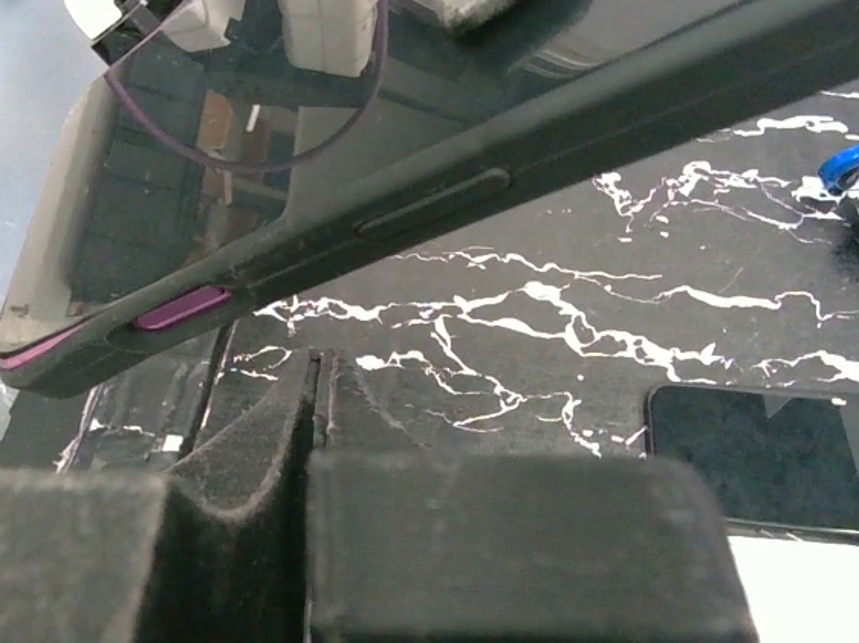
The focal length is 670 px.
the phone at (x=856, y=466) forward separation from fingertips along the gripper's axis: 5.0 cm
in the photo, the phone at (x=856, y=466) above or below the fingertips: below
